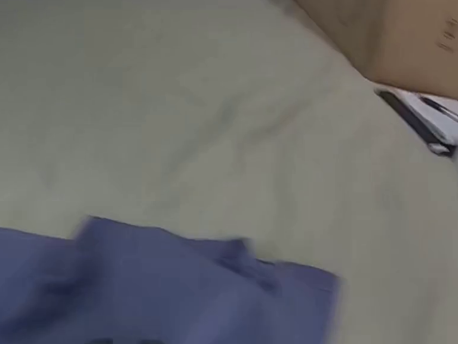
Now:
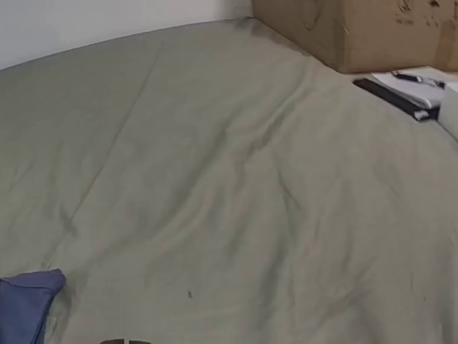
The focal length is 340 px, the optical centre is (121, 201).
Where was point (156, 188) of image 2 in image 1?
[149, 154]
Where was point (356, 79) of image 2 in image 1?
[380, 90]
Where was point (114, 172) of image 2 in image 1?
[109, 128]
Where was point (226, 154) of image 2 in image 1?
[229, 135]
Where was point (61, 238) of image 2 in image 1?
[39, 189]
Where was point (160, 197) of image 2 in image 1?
[152, 166]
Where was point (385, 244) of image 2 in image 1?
[369, 274]
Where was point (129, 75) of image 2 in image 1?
[148, 25]
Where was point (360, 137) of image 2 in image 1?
[371, 152]
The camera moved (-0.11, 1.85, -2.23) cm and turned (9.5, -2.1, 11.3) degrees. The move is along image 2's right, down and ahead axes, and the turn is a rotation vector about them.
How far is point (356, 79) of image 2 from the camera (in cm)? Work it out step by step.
In image 1: (380, 90)
Lens distortion: too large to triangulate
Depth by eye ~ 48.8 cm
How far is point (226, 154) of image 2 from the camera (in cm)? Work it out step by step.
In image 1: (229, 135)
Lens distortion: too large to triangulate
Depth by eye ~ 38.9 cm
